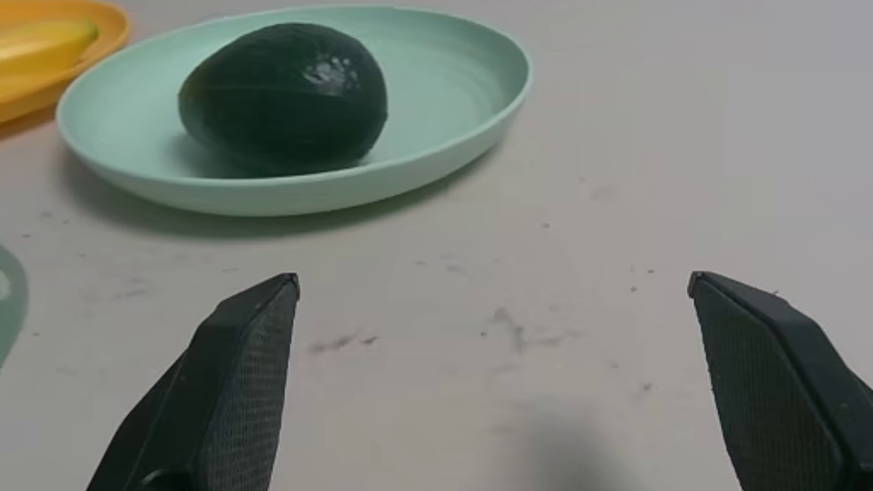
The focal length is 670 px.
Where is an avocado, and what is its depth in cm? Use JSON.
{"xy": [282, 96], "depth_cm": 21.2}
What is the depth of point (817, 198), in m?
0.23
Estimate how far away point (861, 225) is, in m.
0.22
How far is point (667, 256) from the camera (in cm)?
20.9
